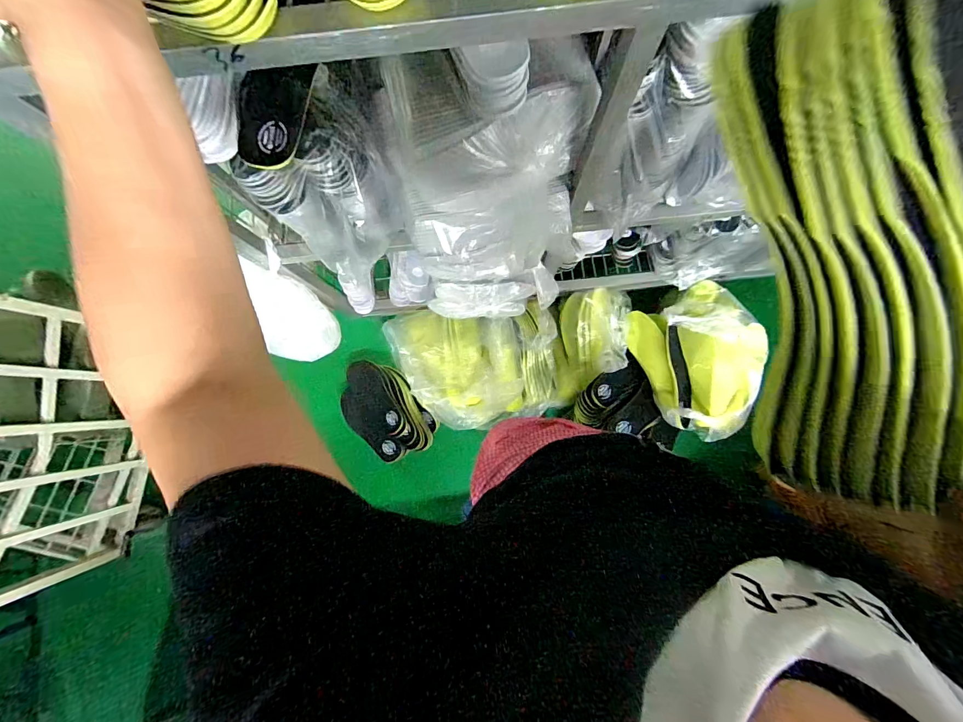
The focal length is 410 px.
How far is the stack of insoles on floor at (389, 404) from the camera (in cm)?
121.4
